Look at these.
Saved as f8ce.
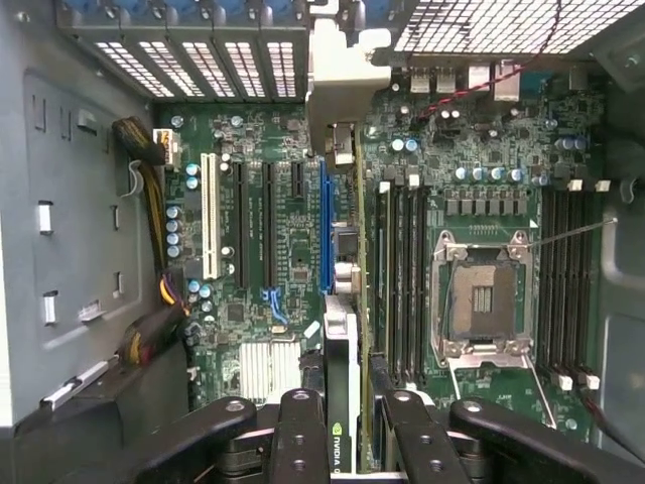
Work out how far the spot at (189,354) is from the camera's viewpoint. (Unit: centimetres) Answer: 28.8cm
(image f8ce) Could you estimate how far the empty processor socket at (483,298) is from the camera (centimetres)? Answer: 29.3cm
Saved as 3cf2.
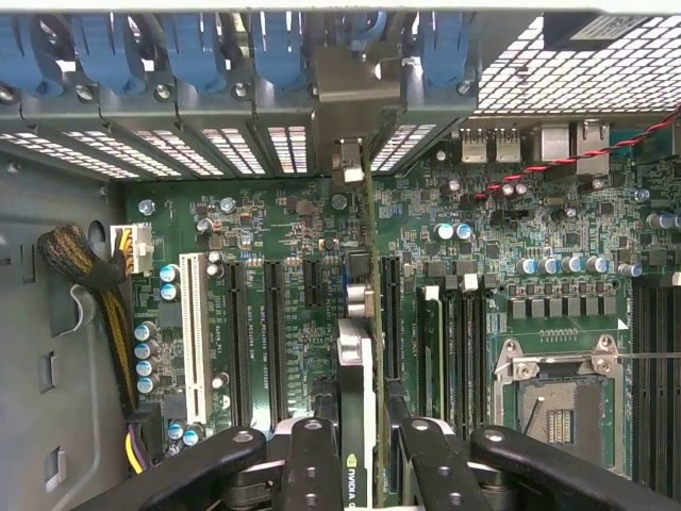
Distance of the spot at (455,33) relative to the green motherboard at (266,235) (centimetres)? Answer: 14.4cm
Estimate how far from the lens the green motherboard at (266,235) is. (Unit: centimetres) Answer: 22.1cm
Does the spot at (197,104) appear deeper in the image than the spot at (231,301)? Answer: No
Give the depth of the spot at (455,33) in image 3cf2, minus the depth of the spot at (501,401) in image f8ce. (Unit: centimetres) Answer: -20.1cm
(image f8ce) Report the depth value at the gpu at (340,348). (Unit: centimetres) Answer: 13.3cm
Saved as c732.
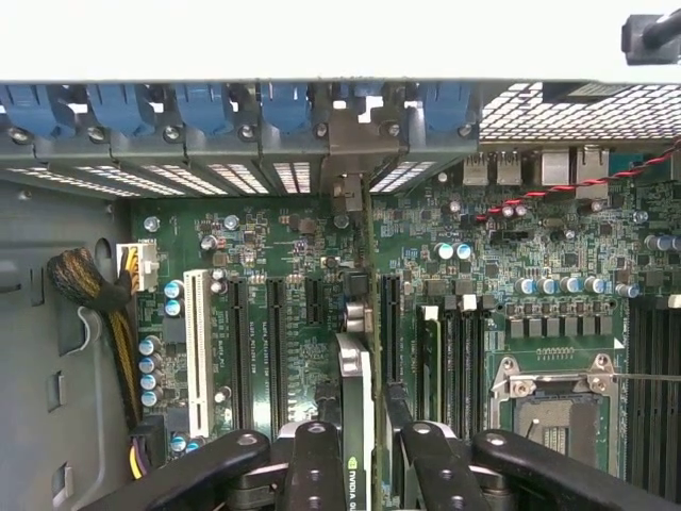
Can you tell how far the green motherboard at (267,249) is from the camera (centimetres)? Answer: 22.4cm
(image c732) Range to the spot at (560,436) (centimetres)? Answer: 23.7cm
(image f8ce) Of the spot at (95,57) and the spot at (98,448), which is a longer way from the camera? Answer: The spot at (95,57)
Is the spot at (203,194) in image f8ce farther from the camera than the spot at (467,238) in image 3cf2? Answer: Yes
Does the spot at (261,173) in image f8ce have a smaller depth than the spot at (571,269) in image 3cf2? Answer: No
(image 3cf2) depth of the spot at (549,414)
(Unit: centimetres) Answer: 23.2cm
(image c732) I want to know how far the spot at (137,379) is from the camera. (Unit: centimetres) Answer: 21.8cm
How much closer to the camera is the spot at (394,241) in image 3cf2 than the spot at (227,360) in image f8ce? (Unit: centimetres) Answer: 6.5cm
